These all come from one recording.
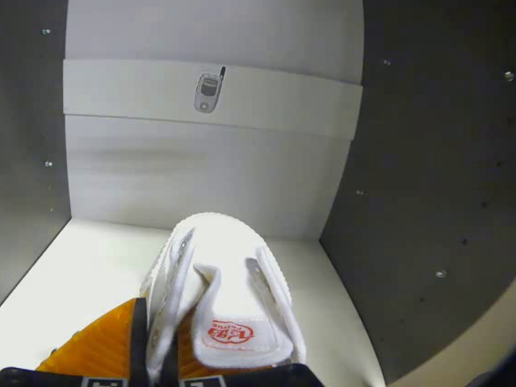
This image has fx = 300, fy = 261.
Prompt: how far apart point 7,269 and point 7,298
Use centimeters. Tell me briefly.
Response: It's about 3.2 cm.

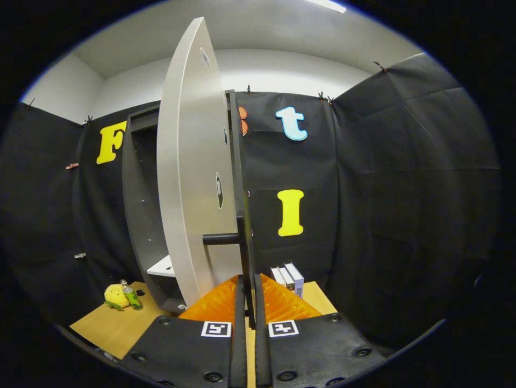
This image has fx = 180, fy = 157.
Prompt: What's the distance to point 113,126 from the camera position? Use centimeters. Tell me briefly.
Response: About 78.7 cm.

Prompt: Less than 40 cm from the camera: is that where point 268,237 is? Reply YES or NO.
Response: NO

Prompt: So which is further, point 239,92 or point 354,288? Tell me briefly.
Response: Point 239,92 is the farther one.

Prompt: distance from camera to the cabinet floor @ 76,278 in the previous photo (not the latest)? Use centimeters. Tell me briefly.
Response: It's about 23.7 cm away.

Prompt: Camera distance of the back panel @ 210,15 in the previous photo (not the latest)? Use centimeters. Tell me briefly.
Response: It's about 25.8 cm away.

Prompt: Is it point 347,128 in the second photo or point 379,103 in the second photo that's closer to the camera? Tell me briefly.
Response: The closer one is point 379,103 in the second photo.

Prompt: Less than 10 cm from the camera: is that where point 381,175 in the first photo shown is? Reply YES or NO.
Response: NO

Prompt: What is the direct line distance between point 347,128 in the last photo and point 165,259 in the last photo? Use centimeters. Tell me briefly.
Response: ~117.3 cm

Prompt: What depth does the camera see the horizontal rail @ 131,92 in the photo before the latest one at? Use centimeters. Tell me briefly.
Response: Approximately 27.7 cm.

